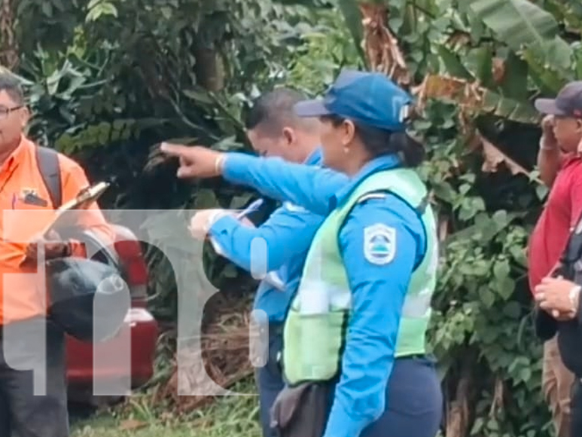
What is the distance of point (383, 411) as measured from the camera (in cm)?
814

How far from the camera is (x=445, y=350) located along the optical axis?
607 inches

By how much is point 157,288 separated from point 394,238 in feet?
36.5

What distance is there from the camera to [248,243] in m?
9.09

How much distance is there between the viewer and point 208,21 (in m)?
18.8

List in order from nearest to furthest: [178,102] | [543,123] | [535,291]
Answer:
1. [535,291]
2. [543,123]
3. [178,102]

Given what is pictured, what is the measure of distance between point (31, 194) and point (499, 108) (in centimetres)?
406

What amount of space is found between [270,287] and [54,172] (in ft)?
4.60

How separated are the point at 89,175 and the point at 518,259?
5.69 m

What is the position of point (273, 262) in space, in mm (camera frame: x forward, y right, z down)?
(9506, -53, 134)

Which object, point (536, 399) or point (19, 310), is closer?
point (19, 310)

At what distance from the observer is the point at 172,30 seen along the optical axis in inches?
730

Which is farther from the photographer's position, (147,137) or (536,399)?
(147,137)

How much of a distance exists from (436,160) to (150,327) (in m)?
1.89

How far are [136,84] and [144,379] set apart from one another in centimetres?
305

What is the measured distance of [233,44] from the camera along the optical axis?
64.5 ft

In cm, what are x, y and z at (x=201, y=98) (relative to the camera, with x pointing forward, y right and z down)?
(1968, -56, -76)

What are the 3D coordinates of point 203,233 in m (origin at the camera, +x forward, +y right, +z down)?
(9.02, -0.25, 0.04)

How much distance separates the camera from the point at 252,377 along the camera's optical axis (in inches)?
702

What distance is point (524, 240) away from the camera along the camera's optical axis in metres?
15.2

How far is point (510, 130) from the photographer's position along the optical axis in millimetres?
15902

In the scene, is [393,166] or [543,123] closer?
[393,166]

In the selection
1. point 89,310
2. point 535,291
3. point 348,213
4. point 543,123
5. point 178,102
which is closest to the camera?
point 348,213
